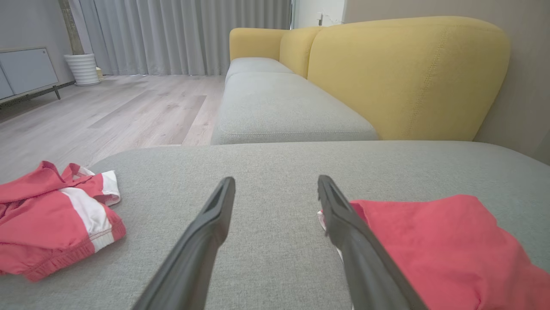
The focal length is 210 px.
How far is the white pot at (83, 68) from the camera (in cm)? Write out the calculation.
Actual span ≈ 27.8 cm
Endpoints: (72, 71), (95, 66)
Span in pixels = √((95 - 72)² + (71 - 66)²) = 24 px
Distance from the camera = focal length · actual span / span in pixels = 210 · 27.8 / 24 = 243.2 cm
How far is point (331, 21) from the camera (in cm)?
185.3
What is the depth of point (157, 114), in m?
1.73
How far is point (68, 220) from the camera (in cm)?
22.3
